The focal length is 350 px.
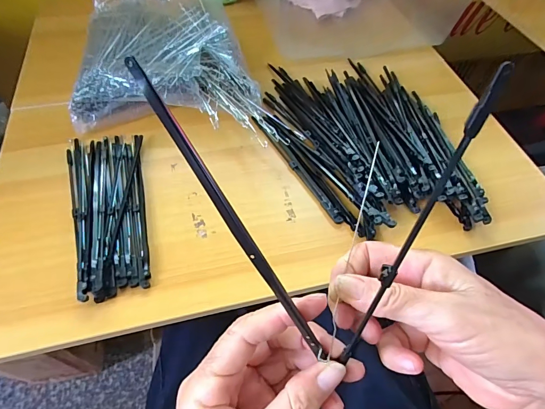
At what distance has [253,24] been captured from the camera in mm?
539

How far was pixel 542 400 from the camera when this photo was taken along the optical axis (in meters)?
0.170

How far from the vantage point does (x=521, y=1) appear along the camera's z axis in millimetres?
791

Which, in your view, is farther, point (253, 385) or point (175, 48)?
point (175, 48)

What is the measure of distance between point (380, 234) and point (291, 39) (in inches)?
13.39

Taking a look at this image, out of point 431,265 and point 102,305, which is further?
point 102,305

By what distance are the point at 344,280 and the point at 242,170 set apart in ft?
0.703

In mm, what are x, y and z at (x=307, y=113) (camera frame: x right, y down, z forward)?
(42, -110, 426)

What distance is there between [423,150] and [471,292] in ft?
0.771

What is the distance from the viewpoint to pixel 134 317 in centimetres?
29.2

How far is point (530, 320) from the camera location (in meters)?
0.174

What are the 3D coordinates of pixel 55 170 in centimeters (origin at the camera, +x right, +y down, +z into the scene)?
(-23.0, -3.6, 37.2)

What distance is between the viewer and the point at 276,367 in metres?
0.208

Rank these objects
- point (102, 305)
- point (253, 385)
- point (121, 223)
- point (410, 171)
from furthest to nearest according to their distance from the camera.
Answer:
point (410, 171), point (121, 223), point (102, 305), point (253, 385)

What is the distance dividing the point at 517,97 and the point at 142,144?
4.711ft

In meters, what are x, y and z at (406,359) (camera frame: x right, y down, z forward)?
(0.074, 0.086, 0.194)

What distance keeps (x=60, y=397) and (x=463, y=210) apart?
32.00 inches

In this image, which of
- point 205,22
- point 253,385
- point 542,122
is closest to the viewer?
point 253,385

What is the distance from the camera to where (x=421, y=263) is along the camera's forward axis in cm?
20.5

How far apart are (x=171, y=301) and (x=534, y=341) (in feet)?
0.827

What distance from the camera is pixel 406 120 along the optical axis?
1.369ft

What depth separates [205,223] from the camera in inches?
13.67

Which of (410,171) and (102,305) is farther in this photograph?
(410,171)
